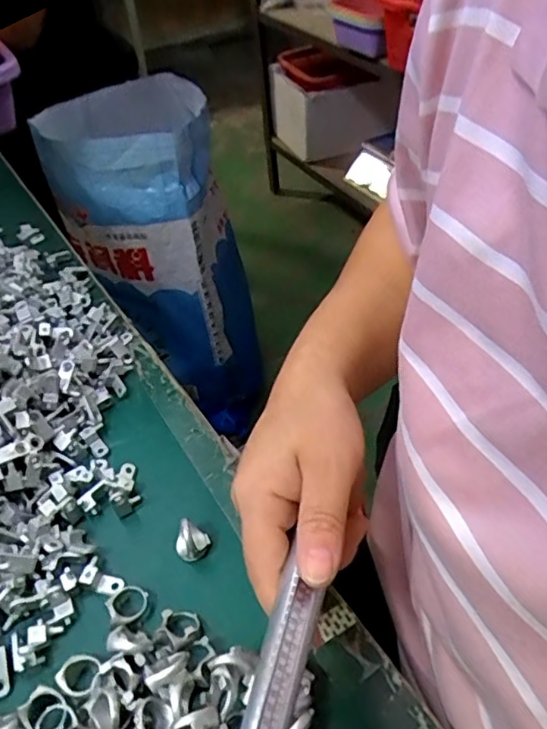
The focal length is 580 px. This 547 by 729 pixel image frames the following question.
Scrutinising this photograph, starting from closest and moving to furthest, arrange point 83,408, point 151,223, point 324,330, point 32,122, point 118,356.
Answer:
point 324,330 < point 83,408 < point 118,356 < point 32,122 < point 151,223

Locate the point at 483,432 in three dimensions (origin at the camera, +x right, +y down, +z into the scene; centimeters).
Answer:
(8.0, 2.6, 22.3)

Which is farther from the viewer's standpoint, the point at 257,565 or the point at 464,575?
the point at 257,565

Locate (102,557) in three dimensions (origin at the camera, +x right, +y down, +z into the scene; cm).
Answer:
(-10.0, 11.3, 34.3)

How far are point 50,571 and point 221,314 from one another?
798 mm

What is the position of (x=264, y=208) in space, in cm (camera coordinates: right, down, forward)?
(-3.0, -48.6, 182.2)

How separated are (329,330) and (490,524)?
13.7 cm

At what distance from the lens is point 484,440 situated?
0.731 feet

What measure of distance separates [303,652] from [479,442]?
108mm

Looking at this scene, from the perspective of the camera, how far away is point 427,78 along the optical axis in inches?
9.86

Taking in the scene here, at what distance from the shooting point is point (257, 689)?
21.8cm

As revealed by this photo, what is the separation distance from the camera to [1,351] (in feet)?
1.273

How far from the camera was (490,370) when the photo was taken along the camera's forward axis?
222 mm

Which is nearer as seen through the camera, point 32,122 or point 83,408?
point 83,408

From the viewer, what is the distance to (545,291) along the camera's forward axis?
18.6 centimetres

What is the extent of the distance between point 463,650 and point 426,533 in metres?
0.048

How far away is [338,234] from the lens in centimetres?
162.9

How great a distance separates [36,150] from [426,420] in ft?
2.608

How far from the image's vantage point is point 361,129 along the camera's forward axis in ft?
4.741

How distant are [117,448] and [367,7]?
125.5cm

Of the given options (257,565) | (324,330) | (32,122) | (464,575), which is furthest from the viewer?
(32,122)

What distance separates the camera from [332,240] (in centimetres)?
162.1

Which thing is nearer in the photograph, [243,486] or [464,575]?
[464,575]
